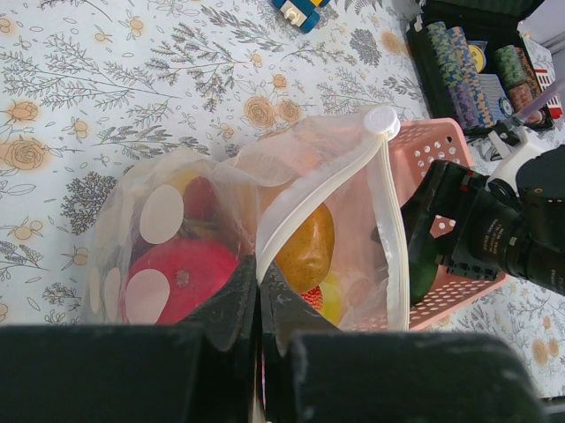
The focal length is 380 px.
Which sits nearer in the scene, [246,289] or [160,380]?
[160,380]

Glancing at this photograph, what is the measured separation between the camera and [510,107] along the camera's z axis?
0.674 metres

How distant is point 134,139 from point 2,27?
144 millimetres

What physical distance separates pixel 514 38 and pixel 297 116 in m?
0.527

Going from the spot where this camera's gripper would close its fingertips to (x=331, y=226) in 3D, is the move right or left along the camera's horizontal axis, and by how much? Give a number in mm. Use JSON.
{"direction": "right", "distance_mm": 38}

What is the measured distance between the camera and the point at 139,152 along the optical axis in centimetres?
35.5

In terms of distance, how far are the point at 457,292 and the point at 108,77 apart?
43.4 centimetres

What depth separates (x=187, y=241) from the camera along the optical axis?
0.209 metres

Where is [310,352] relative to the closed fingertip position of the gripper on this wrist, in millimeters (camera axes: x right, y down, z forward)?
(12, -8, -116)

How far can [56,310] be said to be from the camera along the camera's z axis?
0.292m

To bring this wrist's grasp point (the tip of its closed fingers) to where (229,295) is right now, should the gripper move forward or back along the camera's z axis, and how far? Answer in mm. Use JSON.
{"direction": "back", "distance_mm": 50}

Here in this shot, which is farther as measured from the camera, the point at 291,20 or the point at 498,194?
the point at 291,20

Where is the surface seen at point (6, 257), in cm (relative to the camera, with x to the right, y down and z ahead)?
(-21.5, 3.6, 28.2)

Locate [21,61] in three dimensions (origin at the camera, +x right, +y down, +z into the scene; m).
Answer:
(-0.230, -0.132, 0.321)

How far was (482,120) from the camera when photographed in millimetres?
589

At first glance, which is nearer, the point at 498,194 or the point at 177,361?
the point at 177,361

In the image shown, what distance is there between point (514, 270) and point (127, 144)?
1.182 ft

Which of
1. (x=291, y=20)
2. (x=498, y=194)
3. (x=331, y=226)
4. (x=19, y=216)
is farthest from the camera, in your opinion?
(x=291, y=20)

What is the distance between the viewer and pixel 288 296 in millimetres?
101

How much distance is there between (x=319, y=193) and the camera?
144 mm

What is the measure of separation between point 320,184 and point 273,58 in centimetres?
36.7

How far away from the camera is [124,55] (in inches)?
14.57

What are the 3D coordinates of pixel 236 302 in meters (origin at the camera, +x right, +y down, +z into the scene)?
(-0.012, 0.023, 0.094)

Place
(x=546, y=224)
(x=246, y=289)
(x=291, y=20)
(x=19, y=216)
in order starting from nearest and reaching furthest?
(x=246, y=289), (x=546, y=224), (x=19, y=216), (x=291, y=20)

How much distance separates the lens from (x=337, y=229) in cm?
22.7

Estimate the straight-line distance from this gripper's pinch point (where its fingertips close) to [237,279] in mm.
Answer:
36

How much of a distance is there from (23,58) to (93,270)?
19.9cm
